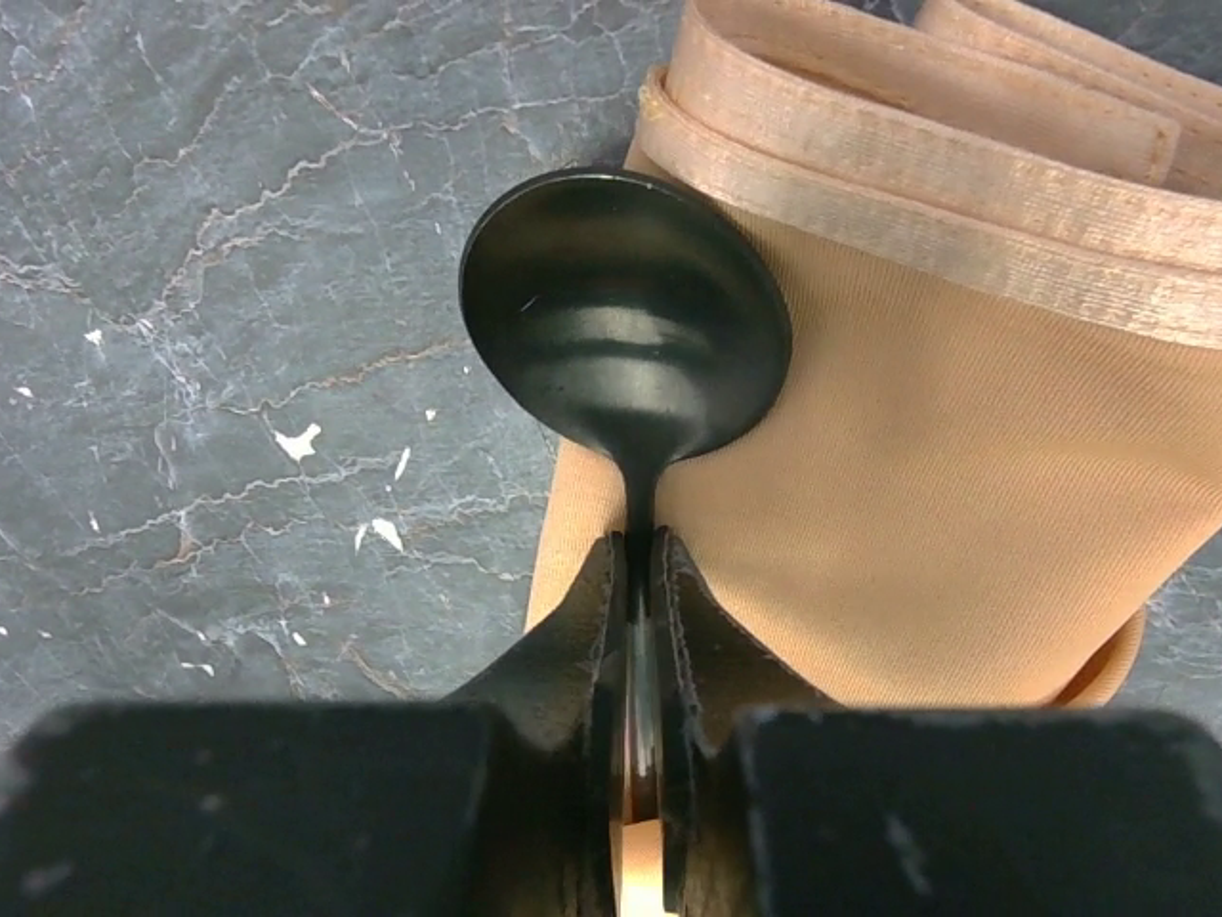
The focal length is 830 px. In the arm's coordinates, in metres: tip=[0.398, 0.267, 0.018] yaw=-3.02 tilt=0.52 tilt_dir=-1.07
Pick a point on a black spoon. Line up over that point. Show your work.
Black spoon: pixel (617, 291)
Spot straight below the gripper: (651, 533)
Gap right in the image ≈ -0.001 m
Gap up in the image ≈ 0.049 m
Image right, in the arm's axes = (cos(yaw), sin(yaw)) = (cos(-3.02), sin(-3.02)) = (-0.993, -0.121)
Image up, in the arm's axes = (-sin(yaw), cos(yaw)) = (0.121, -0.993)
Move = gap right × image right + gap up × image up = -0.001 × (-0.993, -0.121) + 0.049 × (0.121, -0.993) = (0.007, -0.049) m
Target = tip + move = (0.398, 0.267) + (0.007, -0.049) = (0.405, 0.218) m
Length of the move = √(0.007² + (-0.049)²) = 0.049 m
Lined up already (within 0.02 m)? 0.049 ≥ 0.02, so no
